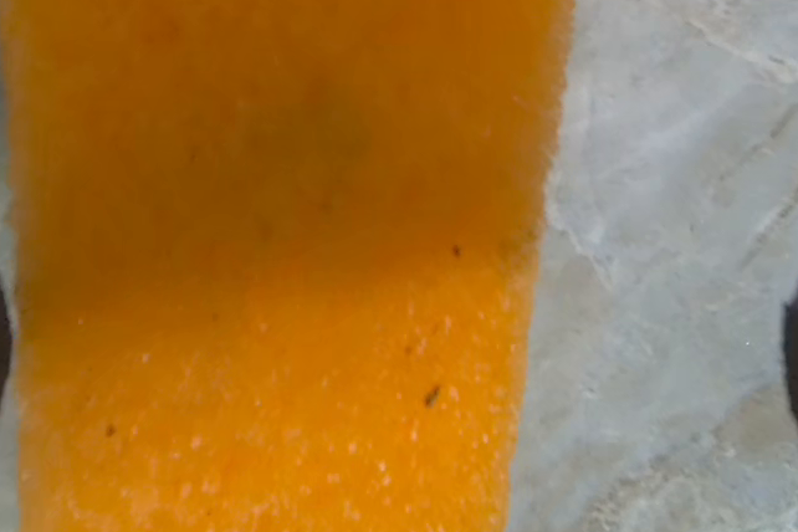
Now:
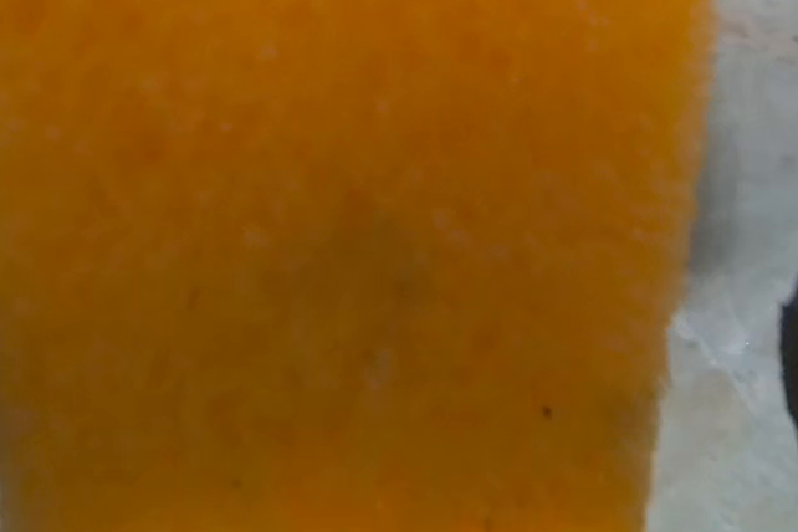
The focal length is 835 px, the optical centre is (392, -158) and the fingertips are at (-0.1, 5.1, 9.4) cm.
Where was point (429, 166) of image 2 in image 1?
[376, 49]
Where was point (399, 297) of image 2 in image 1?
[349, 155]
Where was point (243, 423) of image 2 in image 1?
[223, 261]
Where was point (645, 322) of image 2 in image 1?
[529, 177]
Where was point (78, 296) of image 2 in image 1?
[104, 152]
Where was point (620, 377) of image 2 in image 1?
[511, 222]
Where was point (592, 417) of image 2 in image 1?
[490, 255]
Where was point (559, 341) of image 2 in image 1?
[467, 192]
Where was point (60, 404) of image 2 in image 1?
[82, 243]
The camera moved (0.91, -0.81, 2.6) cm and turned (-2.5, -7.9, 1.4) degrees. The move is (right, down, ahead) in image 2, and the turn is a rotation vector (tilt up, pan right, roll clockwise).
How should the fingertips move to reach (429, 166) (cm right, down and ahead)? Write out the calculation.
Match in image 1: (376, 49)
Lens distortion: small
Without the rotation = (376, 49) rotated by (2.5, 7.9, -1.4) degrees = (496, 11)
Parallax in y = 11 − 166 = -155 px
Pixels from centre = 11 − (-158) = 169 px
Depth = (focal length × move down − pixels from centre × move ahead) / parallax = (835 × (-0.81) − 169 × 2.6) / (-155) = (-676.35 − 439.4) / (-155) = -1115.75 / (-155) = 7.2 cm
Right of the camera ≈ 0.3 cm
Down from the camera ≈ 2.6 cm
Offset = (right, down, depth) − fingertips = (0.3, 2.6, 7.2) − (-0.1, 5.1, 9.4) = (0.4, -2.5, -2.2) cm
Is that point where the fingertips would close? no
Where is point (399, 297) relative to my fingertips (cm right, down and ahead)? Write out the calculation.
Match in image 1: (349, 155)
Lens distortion: small
Without the rotation = (349, 155) rotated by (2.5, 7.9, -1.4) degrees = (471, 114)
Parallax in y = 114 − 297 = -183 px
Pixels from centre = 114 − (-158) = 272 px
Depth = (focal length × move down − pixels from centre × move ahead) / parallax = (835 × (-0.81) − 272 × 2.6) / (-183) = (-676.35 − 707.2) / (-183) = -1383.55 / (-183) = 7.6 cm
Right of the camera ≈ 0.1 cm
Down from the camera ≈ 3.8 cm
Offset = (right, down, depth) − fingertips = (0.1, 3.8, 7.6) − (-0.1, 5.1, 9.4) = (0.2, -1.3, -1.8) cm
Is that point where the fingertips would close? no
